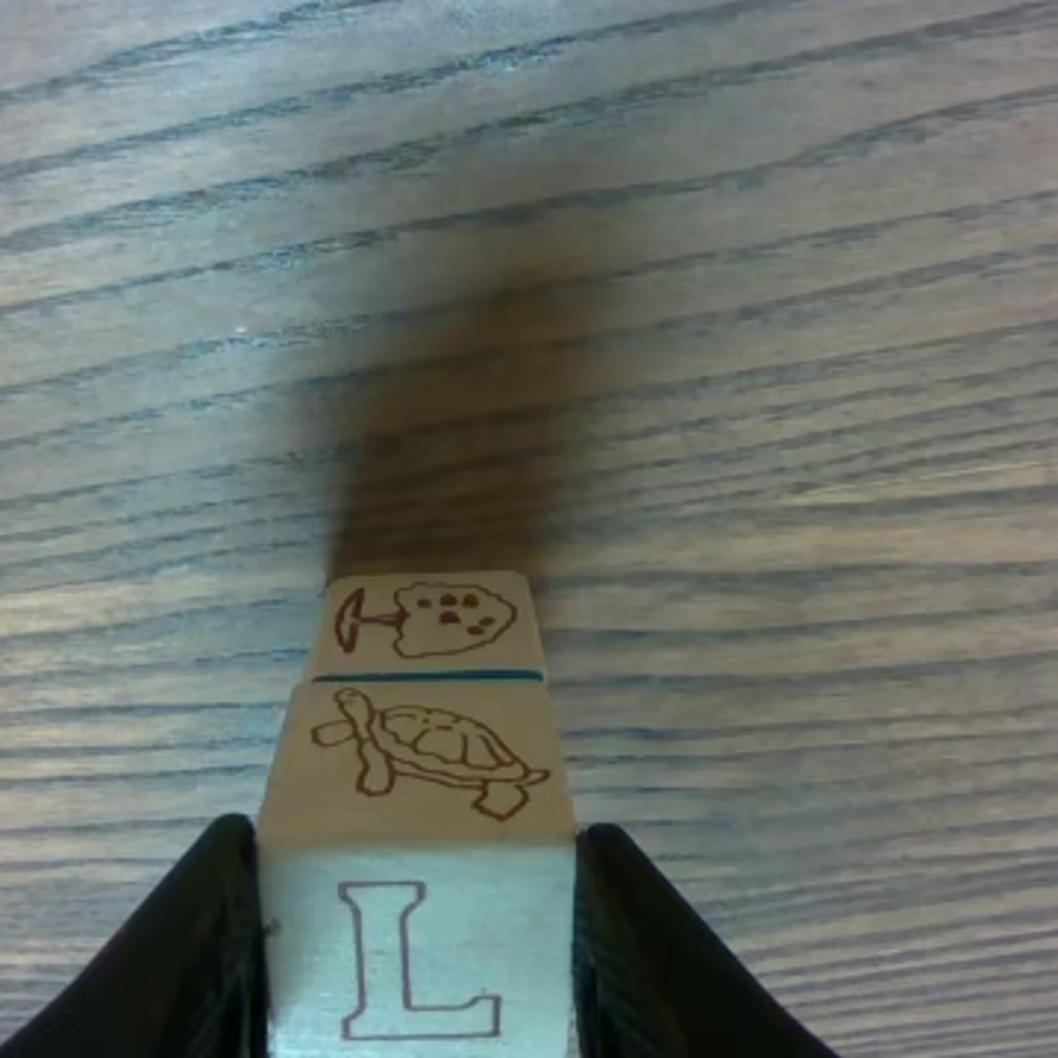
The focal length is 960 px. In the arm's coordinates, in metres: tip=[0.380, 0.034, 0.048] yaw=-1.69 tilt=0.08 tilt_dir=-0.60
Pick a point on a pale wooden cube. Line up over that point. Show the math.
Pale wooden cube: at (433, 627)
Spot straight below the gripper: (444, 874)
Offset right in the picture ~ -0.001 m
Offset up in the picture ~ 0.008 m
Picture right, in the arm's axes = (cos(yaw), sin(yaw)) = (cos(-1.69), sin(-1.69)) = (-0.119, -0.993)
Picture up, in the arm's axes = (-sin(yaw), cos(yaw)) = (0.993, -0.119)
Move = offset right * picture right + offset up * picture up = -0.001 * (-0.119, -0.993) + 0.008 * (0.993, -0.119) = (0.008, 0.000) m
New position = tip + move = (0.380, 0.034) + (0.008, 0.000) = (0.388, 0.034) m
Length of the move = sqrt(0.008**2 + 0.000**2) = 0.008 m
Already lined up (within 0.02 m)? 0.008 < 0.02, so yes
